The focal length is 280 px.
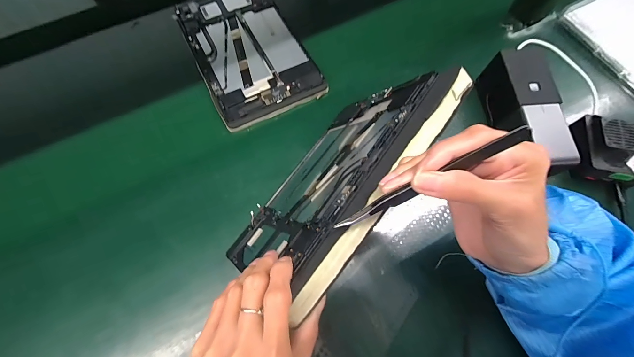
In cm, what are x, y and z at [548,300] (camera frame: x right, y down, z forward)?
(15.8, 8.3, 19.0)

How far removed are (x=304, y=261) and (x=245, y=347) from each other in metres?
0.060

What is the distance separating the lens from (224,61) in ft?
1.351

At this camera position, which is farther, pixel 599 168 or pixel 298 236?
pixel 599 168

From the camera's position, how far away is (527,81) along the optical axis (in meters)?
0.336

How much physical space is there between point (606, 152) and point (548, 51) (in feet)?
0.529

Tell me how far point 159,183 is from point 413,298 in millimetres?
451

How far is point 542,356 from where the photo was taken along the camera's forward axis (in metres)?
0.253

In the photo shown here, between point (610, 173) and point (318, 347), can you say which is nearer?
point (318, 347)

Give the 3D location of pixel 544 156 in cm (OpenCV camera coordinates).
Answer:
(12.8, -1.3, 15.7)

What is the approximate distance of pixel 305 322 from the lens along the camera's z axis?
18.2 centimetres

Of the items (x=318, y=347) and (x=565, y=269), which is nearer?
(x=565, y=269)

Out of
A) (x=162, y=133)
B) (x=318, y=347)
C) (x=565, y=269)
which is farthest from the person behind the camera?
(x=162, y=133)

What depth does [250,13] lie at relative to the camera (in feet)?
1.460

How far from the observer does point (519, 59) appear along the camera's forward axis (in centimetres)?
35.5

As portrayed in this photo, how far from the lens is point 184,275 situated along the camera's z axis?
316mm

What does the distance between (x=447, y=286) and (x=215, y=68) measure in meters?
0.417

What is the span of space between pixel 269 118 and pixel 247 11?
198mm

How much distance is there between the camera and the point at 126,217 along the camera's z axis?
466mm

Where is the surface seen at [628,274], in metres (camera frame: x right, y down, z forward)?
(0.219, 0.068, 0.196)

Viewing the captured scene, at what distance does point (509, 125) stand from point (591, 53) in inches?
8.52

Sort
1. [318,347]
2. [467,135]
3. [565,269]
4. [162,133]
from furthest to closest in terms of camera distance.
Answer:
[162,133] → [318,347] → [565,269] → [467,135]

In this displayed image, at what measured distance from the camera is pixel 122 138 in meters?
0.473
